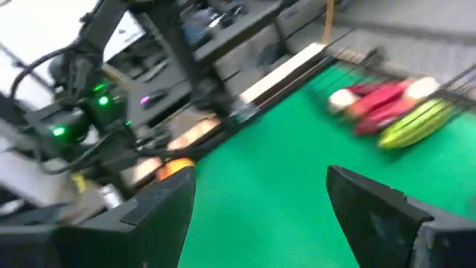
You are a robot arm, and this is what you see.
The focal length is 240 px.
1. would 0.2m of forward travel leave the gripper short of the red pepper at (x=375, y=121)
yes
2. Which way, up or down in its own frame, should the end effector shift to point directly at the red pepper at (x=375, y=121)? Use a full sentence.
In the gripper's own frame, pointing straight at the red pepper at (x=375, y=121) requires the gripper to move down.
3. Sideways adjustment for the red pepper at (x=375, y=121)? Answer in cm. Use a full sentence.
The side-to-side move that centers the gripper on the red pepper at (x=375, y=121) is 25.1cm right.
